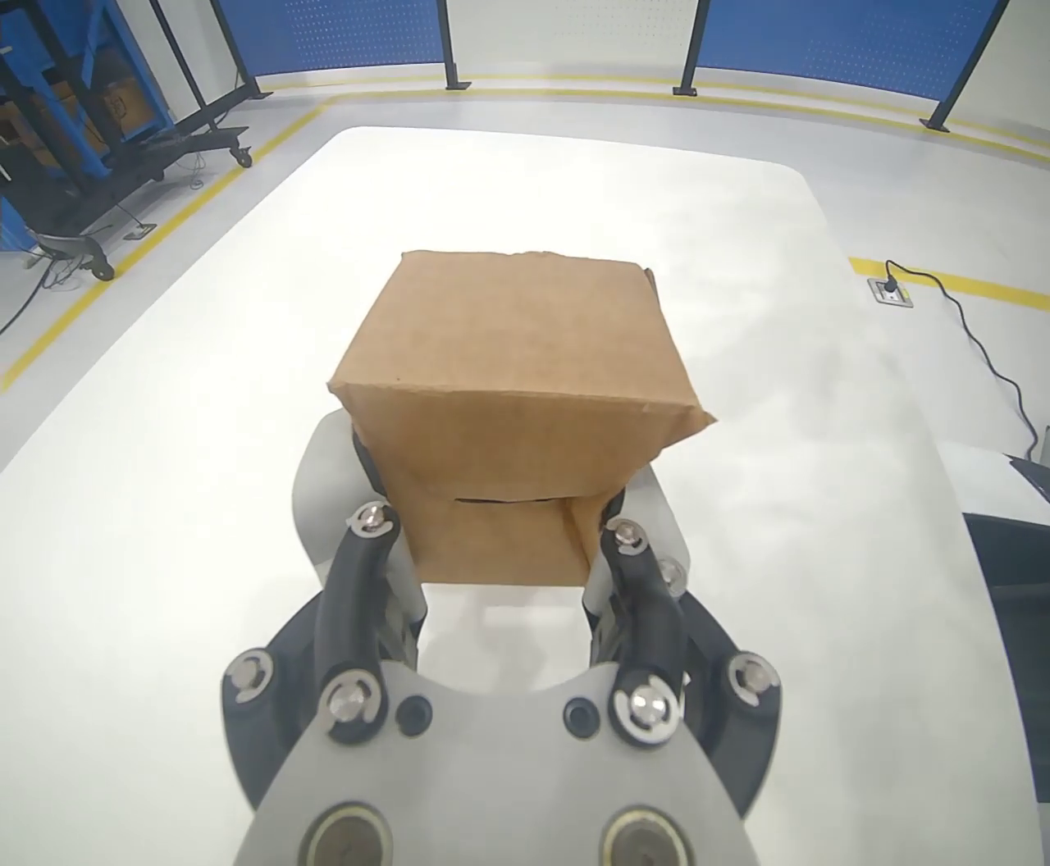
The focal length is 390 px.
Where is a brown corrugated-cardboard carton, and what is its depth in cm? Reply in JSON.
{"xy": [504, 392], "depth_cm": 8.2}
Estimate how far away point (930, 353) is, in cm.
103.3
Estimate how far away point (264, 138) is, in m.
2.17
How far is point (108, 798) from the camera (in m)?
0.14
